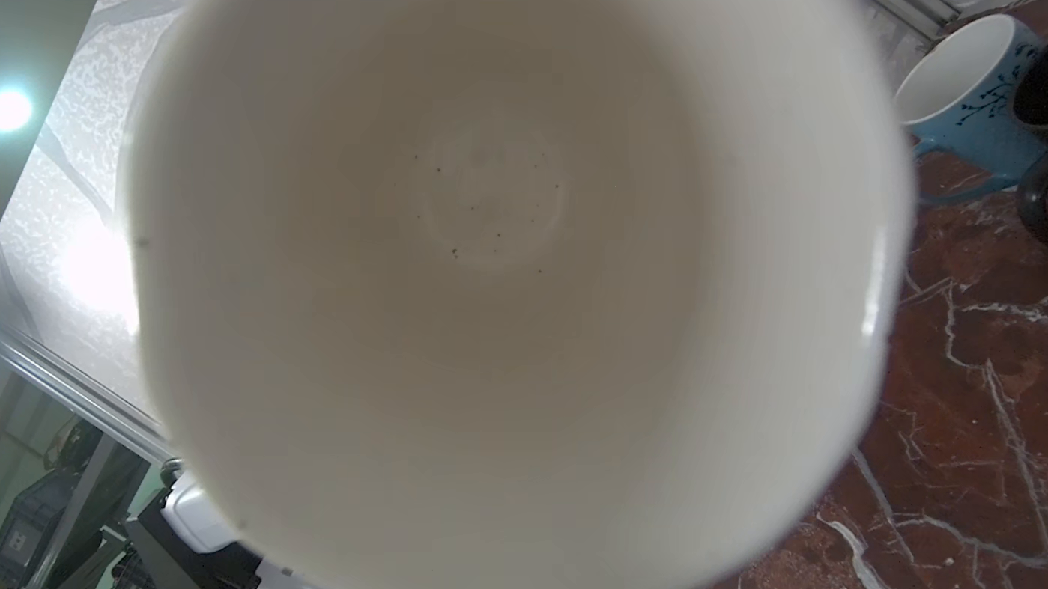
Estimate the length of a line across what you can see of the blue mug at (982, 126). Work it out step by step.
Real size ≈ 11.4 cm
Edge pixels: (956, 31), (1000, 189)
Size in the image = √((1000 - 956)² + (189 - 31)²) = 164 px
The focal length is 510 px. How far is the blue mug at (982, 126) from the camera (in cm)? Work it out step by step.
Distance = focal length × real size / size in the image = 510 × 11.4 / 164 = 35.5 cm
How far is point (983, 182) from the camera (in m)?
0.39
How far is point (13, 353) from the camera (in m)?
0.75
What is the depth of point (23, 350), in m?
0.76
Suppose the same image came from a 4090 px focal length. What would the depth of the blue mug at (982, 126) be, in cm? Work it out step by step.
Distance = focal length × real size / size in the image = 4090 × 11.4 / 164 = 284.3 cm
